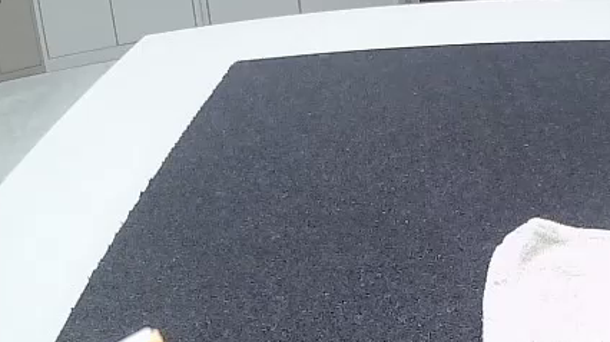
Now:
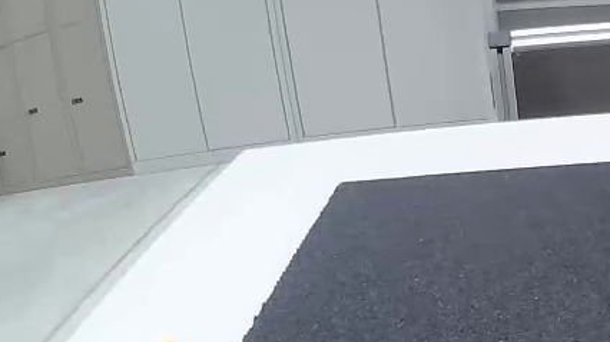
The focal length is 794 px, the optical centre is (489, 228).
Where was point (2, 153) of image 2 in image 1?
out of view
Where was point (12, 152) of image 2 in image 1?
out of view
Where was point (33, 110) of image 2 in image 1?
out of view
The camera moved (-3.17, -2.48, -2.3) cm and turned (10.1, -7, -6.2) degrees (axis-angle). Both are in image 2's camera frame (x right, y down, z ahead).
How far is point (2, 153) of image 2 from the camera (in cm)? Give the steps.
Match in image 1: out of view, so can't triangulate
Estimated depth ≈ 405.3 cm
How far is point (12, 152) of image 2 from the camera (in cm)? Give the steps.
Match in image 1: out of view, so can't triangulate
Estimated depth ≈ 404.9 cm
